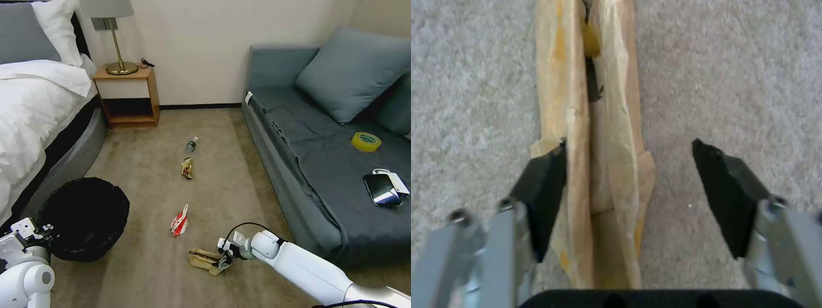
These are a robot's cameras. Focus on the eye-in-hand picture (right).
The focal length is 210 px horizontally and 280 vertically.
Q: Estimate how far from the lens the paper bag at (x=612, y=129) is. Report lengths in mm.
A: 101 mm
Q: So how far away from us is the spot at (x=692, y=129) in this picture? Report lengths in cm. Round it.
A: 16 cm
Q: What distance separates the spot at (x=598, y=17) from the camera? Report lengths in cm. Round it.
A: 12 cm
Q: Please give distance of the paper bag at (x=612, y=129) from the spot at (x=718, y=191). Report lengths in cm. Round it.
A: 6 cm
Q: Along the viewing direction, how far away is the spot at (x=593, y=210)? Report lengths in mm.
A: 115 mm
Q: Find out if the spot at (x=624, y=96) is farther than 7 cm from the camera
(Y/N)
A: Y
